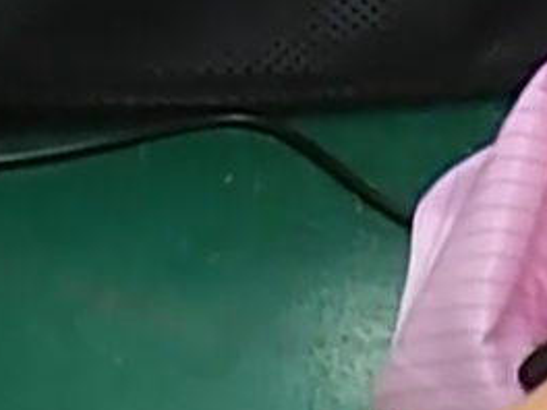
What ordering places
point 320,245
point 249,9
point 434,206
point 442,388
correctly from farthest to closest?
point 249,9 > point 320,245 > point 434,206 > point 442,388

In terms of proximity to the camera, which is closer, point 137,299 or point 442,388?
point 442,388

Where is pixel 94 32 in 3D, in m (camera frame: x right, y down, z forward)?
(-0.054, -0.052, 0.400)

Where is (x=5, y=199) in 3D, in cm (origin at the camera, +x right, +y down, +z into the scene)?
(-7.6, -0.1, 37.8)

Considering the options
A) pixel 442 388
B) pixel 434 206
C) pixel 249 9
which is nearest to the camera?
pixel 442 388

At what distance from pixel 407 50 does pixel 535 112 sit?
148 mm

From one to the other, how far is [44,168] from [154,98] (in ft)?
0.14

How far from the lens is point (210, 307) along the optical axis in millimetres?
341

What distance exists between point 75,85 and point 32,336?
0.10m

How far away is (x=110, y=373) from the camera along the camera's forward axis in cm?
31.6

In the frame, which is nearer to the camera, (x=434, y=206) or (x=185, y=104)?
(x=434, y=206)

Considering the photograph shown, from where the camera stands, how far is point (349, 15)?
1.396 feet

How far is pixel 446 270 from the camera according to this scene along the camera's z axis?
29.0 cm

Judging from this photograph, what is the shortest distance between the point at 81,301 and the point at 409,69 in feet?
0.49

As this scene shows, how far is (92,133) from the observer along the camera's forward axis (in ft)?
1.33

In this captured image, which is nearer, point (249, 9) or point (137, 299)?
point (137, 299)

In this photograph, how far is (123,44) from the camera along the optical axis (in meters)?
0.41

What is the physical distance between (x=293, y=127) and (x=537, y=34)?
0.09 m

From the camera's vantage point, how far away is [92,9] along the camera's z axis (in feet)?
1.31

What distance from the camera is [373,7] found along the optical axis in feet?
1.40

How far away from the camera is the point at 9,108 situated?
39.7cm

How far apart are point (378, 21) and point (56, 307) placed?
153 mm

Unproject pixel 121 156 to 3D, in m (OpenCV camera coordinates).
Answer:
(-0.046, -0.015, 0.403)
